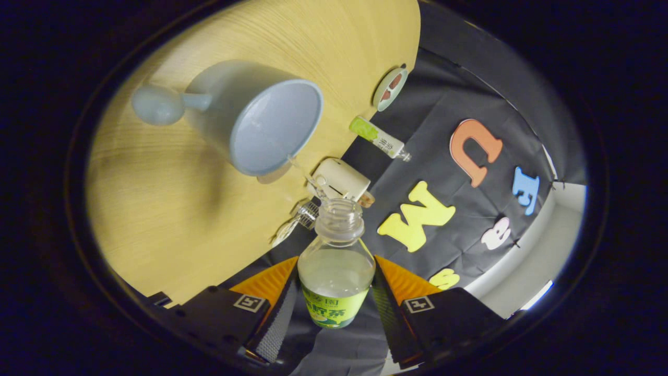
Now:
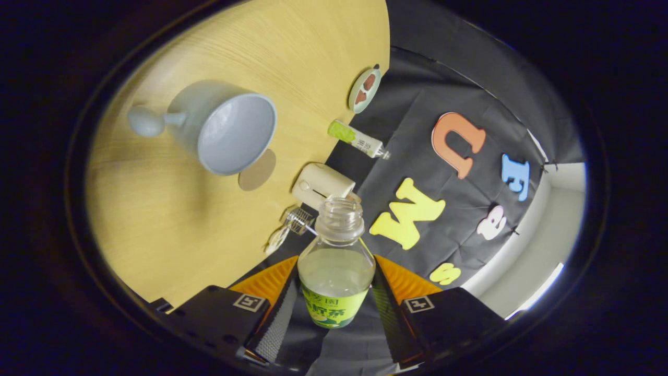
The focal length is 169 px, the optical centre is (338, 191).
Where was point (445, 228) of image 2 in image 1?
[452, 234]
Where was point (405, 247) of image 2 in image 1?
[410, 250]
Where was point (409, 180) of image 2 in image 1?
[423, 184]
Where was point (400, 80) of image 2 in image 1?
[424, 81]
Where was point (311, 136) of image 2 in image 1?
[333, 131]
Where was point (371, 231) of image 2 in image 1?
[379, 231]
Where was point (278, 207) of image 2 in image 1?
[290, 200]
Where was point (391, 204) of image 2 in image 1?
[402, 206]
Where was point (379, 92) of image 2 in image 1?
[402, 92]
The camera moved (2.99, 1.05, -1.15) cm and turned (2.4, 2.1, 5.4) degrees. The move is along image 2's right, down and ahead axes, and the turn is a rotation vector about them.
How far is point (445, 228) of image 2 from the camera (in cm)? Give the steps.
Same point in image 1: (452, 234)
Lens distortion: too large to triangulate
Estimated depth ≈ 71.7 cm
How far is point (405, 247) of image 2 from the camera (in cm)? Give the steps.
Same point in image 1: (410, 250)
Lens distortion: too large to triangulate
Estimated depth ≈ 77.4 cm
